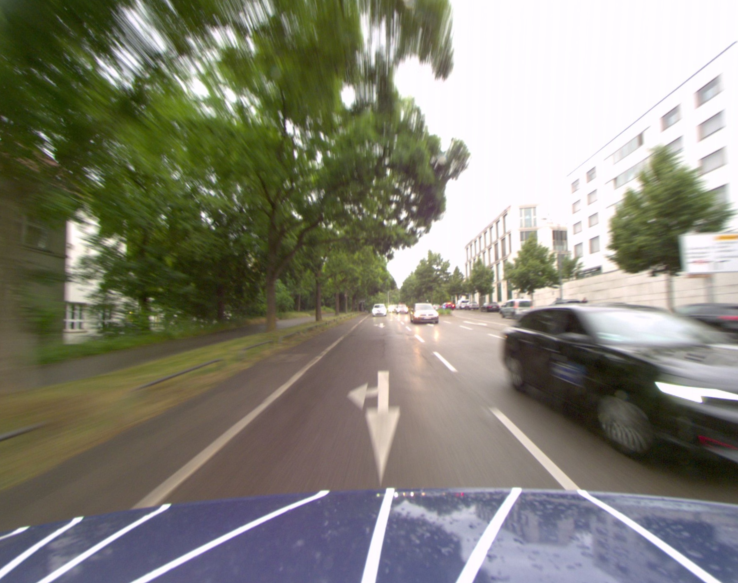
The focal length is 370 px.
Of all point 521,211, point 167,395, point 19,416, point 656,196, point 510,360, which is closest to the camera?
point 19,416

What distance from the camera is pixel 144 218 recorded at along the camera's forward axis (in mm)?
17919

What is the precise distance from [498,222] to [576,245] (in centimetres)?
2234

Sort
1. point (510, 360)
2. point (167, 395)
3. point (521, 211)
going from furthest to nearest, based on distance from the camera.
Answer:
point (521, 211) > point (167, 395) > point (510, 360)

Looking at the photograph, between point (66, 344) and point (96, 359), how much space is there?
3.61 feet

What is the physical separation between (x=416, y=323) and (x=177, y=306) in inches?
579

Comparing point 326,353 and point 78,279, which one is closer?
point 326,353

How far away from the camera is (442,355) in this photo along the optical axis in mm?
11053

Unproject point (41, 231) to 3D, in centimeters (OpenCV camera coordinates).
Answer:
(-1795, -330, 2192)

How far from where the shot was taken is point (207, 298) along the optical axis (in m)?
25.5

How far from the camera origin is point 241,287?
27014mm

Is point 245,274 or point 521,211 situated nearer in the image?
point 245,274

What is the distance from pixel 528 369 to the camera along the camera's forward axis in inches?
229

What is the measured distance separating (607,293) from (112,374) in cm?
3899

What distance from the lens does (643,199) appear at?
2026cm

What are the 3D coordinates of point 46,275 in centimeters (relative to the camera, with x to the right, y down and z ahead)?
(-1689, -82, 2084)

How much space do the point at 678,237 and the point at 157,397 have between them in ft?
75.8

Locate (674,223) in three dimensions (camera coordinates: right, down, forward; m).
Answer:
(17.19, -3.80, 20.04)

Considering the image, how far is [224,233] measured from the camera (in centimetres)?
2359

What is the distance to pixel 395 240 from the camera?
802 inches

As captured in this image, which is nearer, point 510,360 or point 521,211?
point 510,360

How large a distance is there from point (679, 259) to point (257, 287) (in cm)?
2619

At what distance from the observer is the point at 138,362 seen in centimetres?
1064
